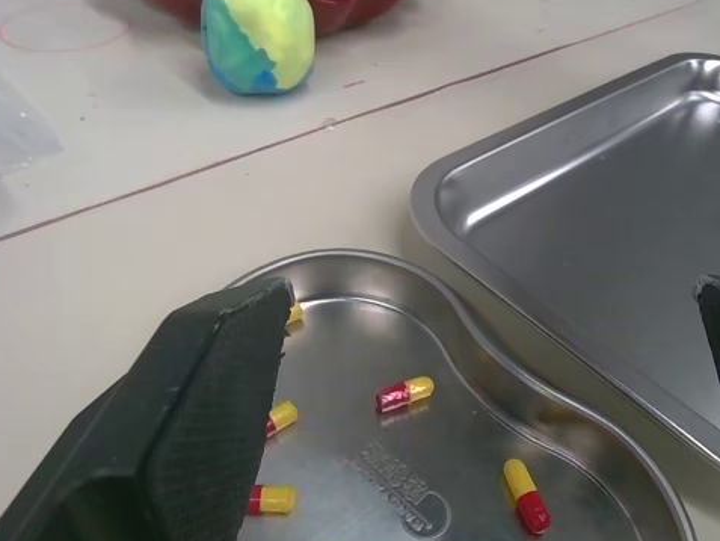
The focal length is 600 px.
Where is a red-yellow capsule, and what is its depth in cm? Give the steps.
Position in the image: (530, 510)
Edge pixels: (507, 462), (542, 532)
Span in the image = √((542 - 507)² + (532 - 462)²) = 78 px
True span ≈ 2.3 cm
Distance from the camera = focal length × true span / span in the image = 600 × 2.3 / 78 = 17.7 cm
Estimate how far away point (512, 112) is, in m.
0.371
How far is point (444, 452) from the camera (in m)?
0.195
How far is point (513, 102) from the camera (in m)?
0.382
